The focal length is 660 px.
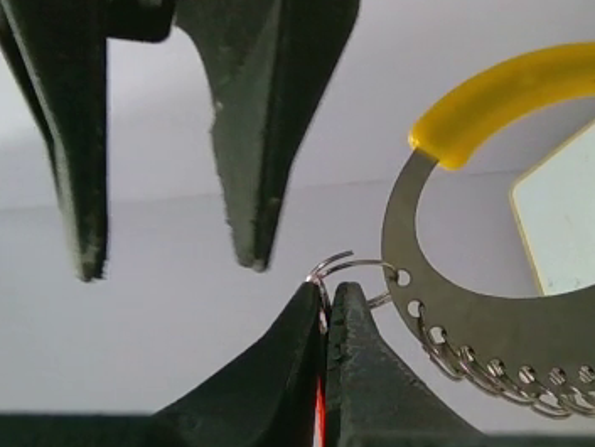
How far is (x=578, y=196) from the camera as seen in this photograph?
792 millimetres

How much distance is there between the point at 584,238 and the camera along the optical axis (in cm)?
77.0

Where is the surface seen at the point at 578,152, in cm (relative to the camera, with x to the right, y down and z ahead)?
(36.2, -9.1, 80.8)

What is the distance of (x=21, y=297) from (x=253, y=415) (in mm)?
877

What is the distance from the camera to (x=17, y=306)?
2.868 feet

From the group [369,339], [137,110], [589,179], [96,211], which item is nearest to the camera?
[369,339]

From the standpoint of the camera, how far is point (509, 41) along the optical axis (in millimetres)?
776

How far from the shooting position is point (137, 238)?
93.1cm

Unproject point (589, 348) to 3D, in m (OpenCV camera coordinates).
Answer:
(0.066, 0.028, 0.144)

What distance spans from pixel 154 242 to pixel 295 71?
79.7 centimetres

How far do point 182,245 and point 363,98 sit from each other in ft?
1.04

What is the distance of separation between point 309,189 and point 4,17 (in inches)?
31.62

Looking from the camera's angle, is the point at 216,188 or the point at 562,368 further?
the point at 216,188

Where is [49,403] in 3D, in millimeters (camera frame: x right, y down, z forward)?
(-282, 206, 792)

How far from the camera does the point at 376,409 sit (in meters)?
0.08

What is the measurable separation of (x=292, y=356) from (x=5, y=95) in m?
0.79

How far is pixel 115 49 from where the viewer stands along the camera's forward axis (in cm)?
76.8

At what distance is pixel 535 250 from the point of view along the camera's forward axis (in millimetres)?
834

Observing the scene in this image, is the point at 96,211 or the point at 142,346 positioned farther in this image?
the point at 142,346

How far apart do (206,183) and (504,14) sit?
1.551 feet

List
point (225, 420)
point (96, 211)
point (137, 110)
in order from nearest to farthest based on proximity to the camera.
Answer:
point (225, 420)
point (96, 211)
point (137, 110)

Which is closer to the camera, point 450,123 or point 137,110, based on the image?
point 450,123

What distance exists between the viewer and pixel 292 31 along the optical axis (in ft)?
0.51
